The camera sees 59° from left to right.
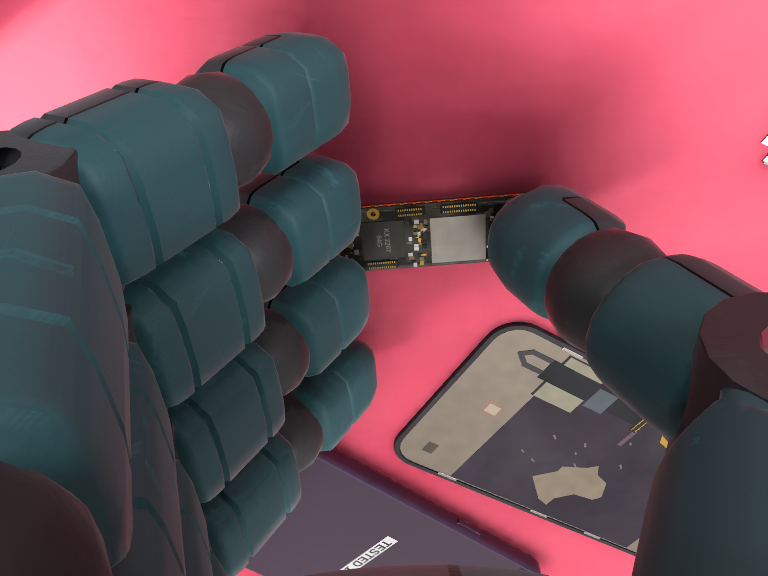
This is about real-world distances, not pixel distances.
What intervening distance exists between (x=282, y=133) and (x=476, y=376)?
0.118 meters

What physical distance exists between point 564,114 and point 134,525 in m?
0.138

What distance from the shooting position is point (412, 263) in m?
0.189

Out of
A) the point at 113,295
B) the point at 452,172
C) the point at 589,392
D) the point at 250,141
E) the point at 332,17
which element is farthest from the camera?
the point at 589,392

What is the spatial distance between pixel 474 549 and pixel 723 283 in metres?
0.175

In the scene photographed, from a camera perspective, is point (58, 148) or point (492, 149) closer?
point (58, 148)

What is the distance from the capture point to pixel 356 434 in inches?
9.40

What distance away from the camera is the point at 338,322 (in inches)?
6.61

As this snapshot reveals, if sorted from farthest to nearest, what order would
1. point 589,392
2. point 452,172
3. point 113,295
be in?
point 589,392, point 452,172, point 113,295

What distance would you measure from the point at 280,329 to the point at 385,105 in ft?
0.203

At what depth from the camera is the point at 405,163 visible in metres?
0.178

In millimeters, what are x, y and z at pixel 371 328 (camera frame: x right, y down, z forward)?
(-4, 13, 210)

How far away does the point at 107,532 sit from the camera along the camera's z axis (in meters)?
0.064

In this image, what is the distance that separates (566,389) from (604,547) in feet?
0.319

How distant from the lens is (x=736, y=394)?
0.104m

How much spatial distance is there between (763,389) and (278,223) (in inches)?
3.73

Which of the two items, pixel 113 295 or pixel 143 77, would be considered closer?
pixel 113 295

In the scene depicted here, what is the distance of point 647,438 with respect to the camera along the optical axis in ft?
0.778

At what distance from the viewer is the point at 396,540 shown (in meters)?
0.262

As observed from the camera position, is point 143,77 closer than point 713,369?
No

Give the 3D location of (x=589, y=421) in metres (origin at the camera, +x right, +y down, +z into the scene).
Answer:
(0.071, 0.046, 0.232)

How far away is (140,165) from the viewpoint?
10.2 centimetres

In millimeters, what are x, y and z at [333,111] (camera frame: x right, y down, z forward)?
(-11, -37, 142)
